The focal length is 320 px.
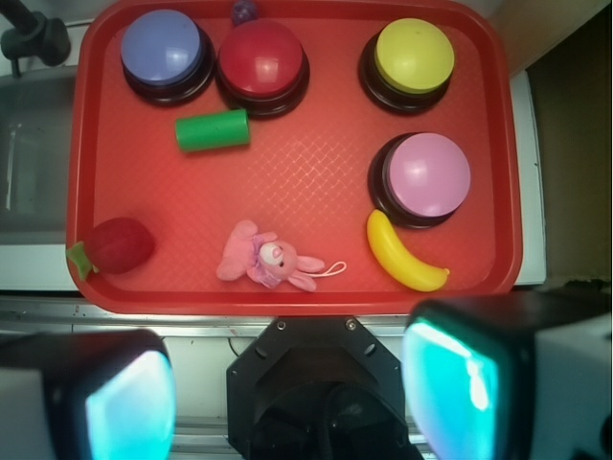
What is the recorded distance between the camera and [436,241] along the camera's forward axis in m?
0.288

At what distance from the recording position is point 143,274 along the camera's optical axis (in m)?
0.279

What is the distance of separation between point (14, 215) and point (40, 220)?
0.030m

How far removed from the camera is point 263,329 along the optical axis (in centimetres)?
28.2

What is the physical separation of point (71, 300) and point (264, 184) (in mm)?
208

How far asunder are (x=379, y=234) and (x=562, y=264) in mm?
185

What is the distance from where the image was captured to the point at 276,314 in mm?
272

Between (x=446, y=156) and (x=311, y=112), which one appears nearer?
(x=446, y=156)

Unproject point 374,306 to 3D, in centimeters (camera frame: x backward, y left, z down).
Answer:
(-27.3, -7.3, 6.2)

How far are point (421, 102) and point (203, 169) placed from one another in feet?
0.679

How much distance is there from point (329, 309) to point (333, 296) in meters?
0.013

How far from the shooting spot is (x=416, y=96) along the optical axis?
27.2 cm

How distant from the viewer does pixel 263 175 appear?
0.946 ft

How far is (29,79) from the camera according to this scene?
0.955 feet

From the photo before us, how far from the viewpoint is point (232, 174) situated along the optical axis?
0.287 metres

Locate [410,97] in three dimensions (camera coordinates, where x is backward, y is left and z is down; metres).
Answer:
(-0.272, -0.105, -0.121)

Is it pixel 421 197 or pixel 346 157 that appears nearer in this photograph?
pixel 421 197

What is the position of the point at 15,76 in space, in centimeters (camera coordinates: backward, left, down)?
(-29.0, 28.3, -16.2)

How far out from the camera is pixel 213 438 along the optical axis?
0.895 ft

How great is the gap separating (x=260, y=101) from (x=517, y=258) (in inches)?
10.64
